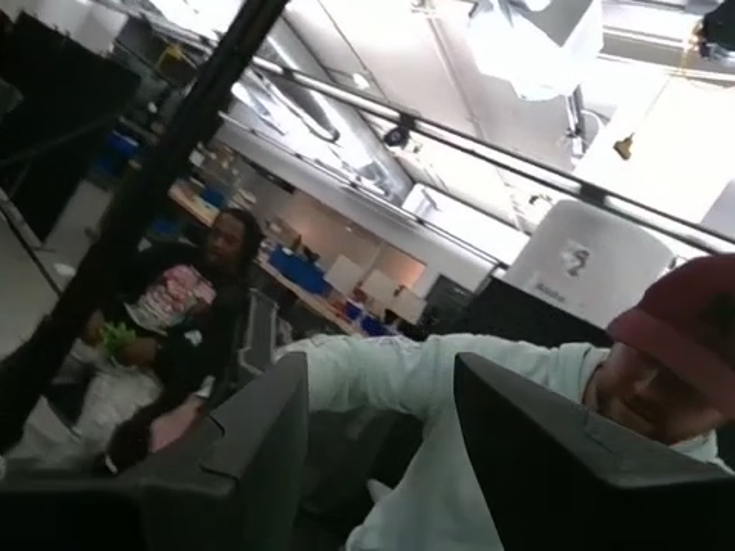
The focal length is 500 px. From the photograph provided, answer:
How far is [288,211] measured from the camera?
5.31 metres

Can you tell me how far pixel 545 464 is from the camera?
0.229 ft

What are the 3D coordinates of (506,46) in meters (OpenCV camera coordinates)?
(0.674, -1.125, 2.494)

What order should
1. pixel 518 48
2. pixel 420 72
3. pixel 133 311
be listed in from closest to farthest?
pixel 133 311 < pixel 518 48 < pixel 420 72

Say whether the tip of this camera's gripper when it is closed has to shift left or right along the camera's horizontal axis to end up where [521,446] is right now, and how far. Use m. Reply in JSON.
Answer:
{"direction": "right", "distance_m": 0.021}

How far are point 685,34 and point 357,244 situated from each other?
340.2 centimetres

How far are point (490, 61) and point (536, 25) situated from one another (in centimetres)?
47.8

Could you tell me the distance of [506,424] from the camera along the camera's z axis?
81 millimetres

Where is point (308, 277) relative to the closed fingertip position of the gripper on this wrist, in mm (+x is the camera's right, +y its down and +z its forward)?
(-457, -3, 3635)

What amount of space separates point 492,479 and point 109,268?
580 millimetres

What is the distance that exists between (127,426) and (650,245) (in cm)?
264.8

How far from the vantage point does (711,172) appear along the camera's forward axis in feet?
9.19

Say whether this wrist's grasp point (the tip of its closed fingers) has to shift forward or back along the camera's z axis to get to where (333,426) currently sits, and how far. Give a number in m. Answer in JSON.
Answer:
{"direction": "forward", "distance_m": 1.679}

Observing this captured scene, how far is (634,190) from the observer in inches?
108.48

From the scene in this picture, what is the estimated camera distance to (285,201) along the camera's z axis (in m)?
5.32

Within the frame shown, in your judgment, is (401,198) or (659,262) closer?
(659,262)

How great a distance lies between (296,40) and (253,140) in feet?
3.91

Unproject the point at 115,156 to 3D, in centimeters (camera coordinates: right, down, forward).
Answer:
(-252.7, -119.0, 478.0)

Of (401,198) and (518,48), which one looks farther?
(401,198)

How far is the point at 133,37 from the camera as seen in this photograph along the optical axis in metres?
4.52

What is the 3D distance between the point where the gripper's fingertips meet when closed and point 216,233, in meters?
1.93

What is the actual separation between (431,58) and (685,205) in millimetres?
1965

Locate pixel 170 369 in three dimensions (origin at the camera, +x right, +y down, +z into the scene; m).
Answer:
(-0.673, 0.321, 1.641)

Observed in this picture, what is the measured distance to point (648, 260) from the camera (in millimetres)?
2625

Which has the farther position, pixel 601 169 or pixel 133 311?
pixel 601 169

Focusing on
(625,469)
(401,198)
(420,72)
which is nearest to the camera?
(625,469)

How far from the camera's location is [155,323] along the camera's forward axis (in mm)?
1684
